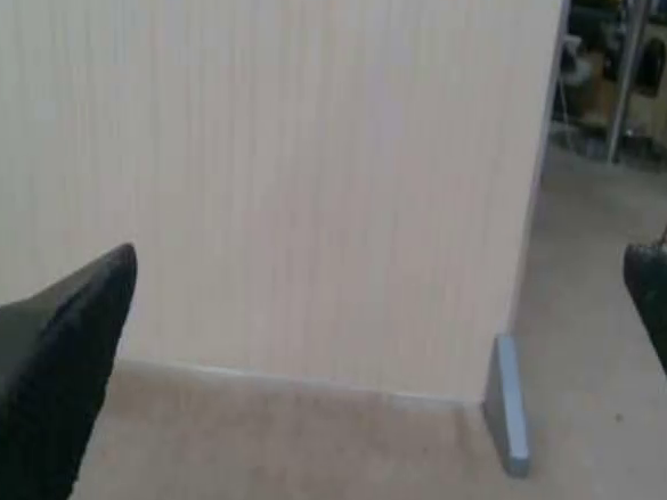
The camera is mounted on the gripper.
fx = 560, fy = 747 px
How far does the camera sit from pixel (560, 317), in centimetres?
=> 124.6 centimetres.
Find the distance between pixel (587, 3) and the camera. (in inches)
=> Close to 116.0 inches.
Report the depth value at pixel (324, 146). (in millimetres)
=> 812 millimetres.
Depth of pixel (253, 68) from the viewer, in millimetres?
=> Somewhere near 778 millimetres.
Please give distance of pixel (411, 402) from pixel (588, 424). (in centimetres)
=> Around 30.5 centimetres.
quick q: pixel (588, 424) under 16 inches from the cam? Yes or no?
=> no
